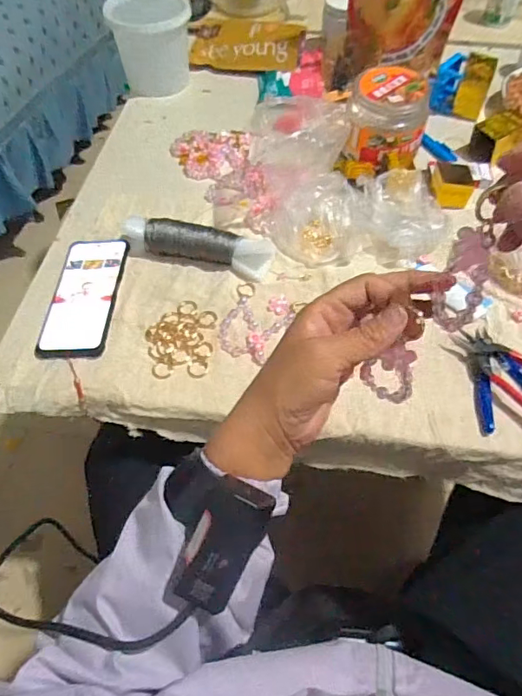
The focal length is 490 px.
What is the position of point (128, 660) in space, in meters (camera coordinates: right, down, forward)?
(-0.075, 0.177, 0.277)

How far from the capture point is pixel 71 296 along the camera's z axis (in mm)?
560

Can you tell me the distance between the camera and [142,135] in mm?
758

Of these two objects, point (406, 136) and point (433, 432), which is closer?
point (433, 432)

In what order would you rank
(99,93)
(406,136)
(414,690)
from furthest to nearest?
(99,93), (406,136), (414,690)

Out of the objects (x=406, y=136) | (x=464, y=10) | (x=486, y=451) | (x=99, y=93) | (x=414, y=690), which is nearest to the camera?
(x=414, y=690)

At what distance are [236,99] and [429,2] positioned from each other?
319 millimetres

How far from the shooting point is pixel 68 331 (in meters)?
0.533

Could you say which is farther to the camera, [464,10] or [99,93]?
[99,93]

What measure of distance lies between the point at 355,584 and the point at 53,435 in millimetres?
647

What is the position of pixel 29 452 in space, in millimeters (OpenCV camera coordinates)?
(-463, 209, 979)

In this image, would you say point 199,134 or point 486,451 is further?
point 199,134

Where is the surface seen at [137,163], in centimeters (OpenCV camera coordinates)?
(-18.0, -26.9, 71.3)

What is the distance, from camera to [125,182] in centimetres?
69.2

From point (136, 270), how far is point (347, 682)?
0.471 meters

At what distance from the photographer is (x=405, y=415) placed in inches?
19.31

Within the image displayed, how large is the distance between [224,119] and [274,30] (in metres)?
0.203

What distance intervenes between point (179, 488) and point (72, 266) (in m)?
0.374

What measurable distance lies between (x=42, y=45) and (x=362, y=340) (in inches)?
52.59

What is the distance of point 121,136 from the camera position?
2.484 ft

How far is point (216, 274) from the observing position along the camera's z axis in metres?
0.587

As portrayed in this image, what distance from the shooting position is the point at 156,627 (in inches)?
10.93

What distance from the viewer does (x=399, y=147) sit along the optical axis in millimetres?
658
